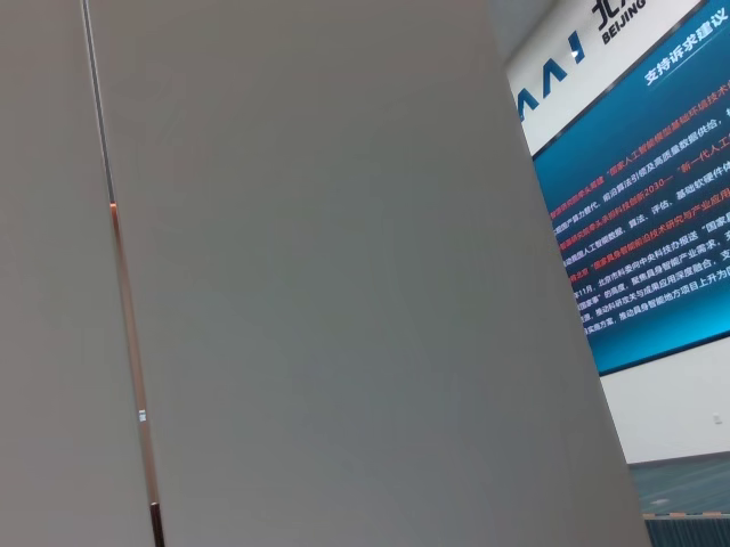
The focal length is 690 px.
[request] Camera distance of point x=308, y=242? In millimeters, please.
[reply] Approximately 563 millimeters.
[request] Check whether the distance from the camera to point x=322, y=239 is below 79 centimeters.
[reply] Yes
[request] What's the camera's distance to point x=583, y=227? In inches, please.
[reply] Point x=583, y=227 sits about 223.0 inches away.
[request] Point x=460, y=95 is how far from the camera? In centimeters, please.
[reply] Roughly 68.9 centimeters.
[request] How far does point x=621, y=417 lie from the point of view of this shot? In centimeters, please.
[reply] The camera is 538.4 centimeters from point x=621, y=417.
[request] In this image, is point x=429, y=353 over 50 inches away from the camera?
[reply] No
